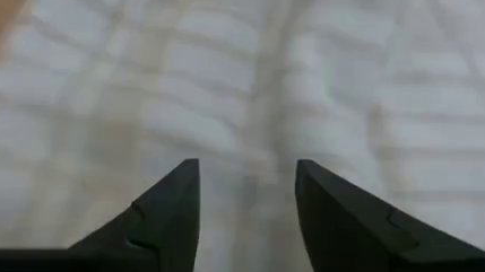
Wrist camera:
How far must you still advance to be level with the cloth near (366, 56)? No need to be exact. Approx. 7 cm.
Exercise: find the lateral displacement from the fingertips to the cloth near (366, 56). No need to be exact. Something like 6 cm to the right.
